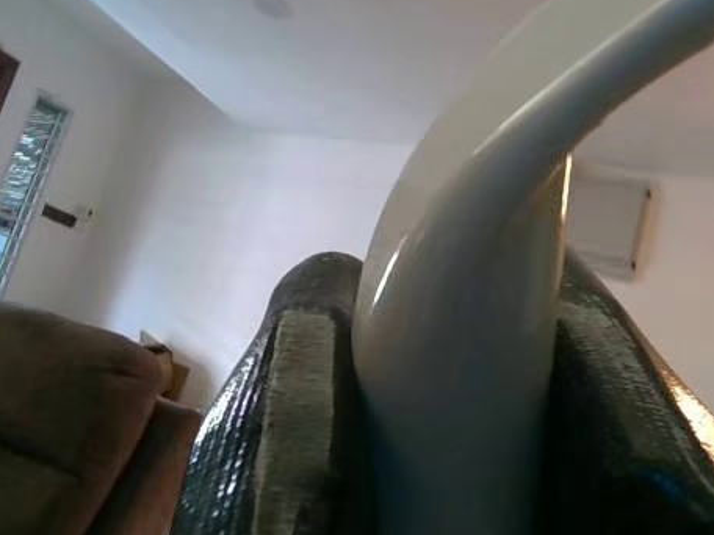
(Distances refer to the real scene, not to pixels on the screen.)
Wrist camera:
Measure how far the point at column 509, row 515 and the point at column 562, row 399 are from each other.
roughly 1.5 cm
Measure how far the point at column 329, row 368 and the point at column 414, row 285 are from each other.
roughly 1.2 cm
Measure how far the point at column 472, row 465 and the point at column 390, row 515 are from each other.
roughly 1.1 cm
